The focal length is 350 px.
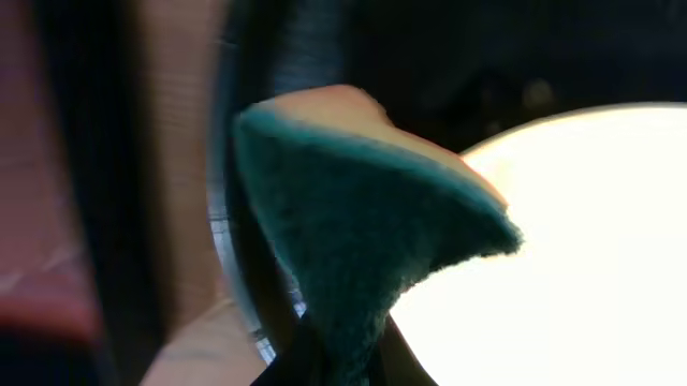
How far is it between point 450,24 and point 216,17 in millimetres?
87

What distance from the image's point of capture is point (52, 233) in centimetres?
18.0

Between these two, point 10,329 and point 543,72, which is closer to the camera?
point 543,72

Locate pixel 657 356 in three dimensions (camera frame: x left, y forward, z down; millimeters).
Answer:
(-132, 147, 69)

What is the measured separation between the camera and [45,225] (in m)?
0.179

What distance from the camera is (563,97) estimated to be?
0.119m

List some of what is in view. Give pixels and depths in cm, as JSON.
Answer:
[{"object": "sponge", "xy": [365, 236], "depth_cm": 6.9}, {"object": "bright plate", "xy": [581, 247], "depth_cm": 13.6}]

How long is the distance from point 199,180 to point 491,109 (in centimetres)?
12.6

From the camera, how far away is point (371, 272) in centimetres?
7.0

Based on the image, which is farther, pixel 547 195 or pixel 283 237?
pixel 547 195

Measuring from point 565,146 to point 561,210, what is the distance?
0.025 meters

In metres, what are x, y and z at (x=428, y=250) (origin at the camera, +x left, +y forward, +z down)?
(-0.017, 0.072, 0.012)

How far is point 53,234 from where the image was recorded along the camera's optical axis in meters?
0.180

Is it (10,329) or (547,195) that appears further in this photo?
(10,329)

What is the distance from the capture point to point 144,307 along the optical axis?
0.175 metres

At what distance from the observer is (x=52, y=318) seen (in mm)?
203

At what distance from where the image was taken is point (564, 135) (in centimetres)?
12.3

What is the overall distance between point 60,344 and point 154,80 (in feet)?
0.588
